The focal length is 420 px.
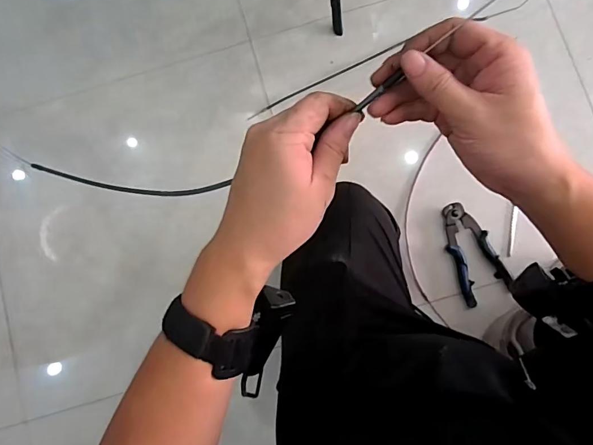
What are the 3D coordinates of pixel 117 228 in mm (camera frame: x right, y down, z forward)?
(-364, 11, 887)

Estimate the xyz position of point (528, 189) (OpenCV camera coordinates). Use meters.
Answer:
(0.149, -0.021, 0.262)

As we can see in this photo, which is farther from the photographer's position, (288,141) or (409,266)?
(409,266)

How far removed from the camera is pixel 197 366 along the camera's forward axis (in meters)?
0.314

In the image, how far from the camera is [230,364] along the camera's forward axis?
31.2cm

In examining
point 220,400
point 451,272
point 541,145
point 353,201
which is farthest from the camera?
point 451,272

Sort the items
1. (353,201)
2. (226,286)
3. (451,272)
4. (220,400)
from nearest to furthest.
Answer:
1. (226,286)
2. (220,400)
3. (353,201)
4. (451,272)

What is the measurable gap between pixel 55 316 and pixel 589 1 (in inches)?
48.57

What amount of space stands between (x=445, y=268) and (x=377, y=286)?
276 millimetres

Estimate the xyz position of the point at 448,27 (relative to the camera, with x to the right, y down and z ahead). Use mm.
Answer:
(99, -127, 262)

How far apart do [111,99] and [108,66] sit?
0.073 meters

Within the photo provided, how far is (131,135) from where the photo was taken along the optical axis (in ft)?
2.829

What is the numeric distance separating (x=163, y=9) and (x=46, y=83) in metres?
0.299

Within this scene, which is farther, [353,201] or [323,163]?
[353,201]

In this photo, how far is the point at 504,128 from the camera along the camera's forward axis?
248 mm

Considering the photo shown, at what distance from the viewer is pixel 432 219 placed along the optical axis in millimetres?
783

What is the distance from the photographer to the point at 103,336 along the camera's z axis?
2.875 feet

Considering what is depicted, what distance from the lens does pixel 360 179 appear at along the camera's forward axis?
32.57 inches

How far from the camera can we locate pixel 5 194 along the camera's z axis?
89.9cm

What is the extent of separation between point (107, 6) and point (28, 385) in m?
0.778

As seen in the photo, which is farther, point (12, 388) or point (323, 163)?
point (12, 388)

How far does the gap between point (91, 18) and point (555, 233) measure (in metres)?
0.970

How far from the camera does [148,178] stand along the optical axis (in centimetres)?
87.8
